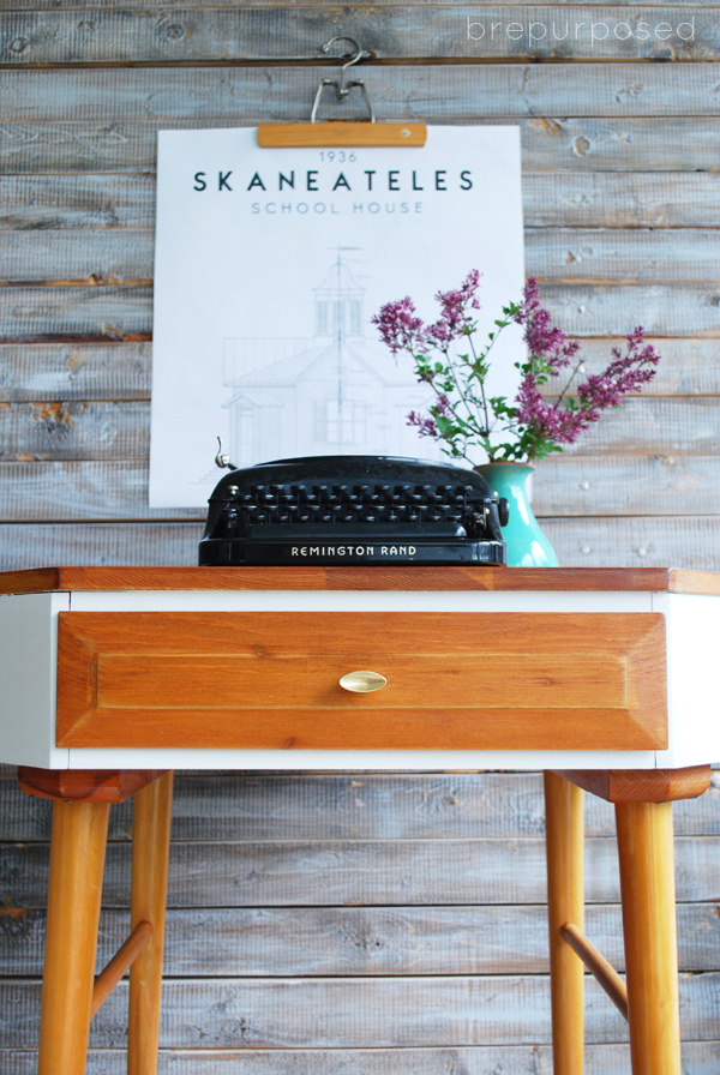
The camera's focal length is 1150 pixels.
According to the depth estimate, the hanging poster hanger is 1.41 meters from the camera.
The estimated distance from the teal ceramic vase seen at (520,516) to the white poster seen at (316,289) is 0.45 meters.
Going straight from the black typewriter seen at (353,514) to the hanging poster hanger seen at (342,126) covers 0.63 meters.
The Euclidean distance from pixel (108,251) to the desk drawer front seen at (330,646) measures 0.73 meters.
